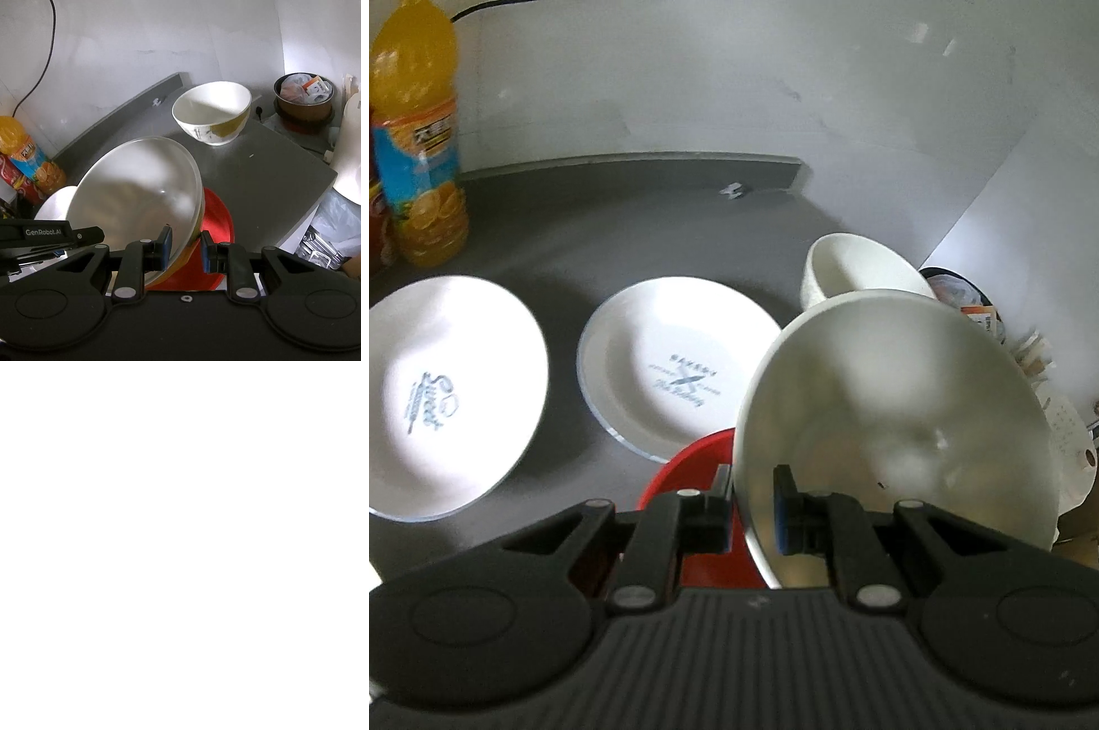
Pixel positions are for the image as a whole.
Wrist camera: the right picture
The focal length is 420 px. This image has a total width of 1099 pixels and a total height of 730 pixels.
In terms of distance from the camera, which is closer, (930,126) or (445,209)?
(445,209)

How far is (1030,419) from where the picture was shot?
148mm

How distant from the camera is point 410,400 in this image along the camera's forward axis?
0.245 metres

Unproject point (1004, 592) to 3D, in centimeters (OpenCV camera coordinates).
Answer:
(4.4, 3.7, 5.0)

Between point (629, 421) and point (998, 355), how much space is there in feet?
0.759

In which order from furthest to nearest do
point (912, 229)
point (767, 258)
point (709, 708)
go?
point (912, 229) > point (767, 258) > point (709, 708)

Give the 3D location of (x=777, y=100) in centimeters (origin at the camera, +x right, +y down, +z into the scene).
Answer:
(4.8, -31.6, 42.3)

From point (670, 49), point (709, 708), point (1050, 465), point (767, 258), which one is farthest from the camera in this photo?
point (767, 258)

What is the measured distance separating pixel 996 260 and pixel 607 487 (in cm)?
89.9

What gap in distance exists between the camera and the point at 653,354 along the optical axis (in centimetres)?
32.9

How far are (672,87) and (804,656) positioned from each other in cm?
46.4

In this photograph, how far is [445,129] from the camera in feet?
0.753

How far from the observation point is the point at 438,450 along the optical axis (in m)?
0.235

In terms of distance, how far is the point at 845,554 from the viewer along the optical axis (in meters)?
0.070

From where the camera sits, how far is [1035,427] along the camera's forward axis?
145 millimetres

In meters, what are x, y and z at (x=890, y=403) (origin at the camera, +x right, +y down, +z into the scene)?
(0.075, 0.018, 0.188)

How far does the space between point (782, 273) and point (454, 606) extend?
43.0 cm

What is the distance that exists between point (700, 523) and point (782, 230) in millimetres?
447

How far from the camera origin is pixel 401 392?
0.245 meters

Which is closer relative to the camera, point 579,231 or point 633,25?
point 633,25

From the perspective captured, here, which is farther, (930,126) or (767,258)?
(930,126)

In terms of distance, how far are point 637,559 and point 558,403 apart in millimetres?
252

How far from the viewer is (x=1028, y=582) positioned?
0.165 feet
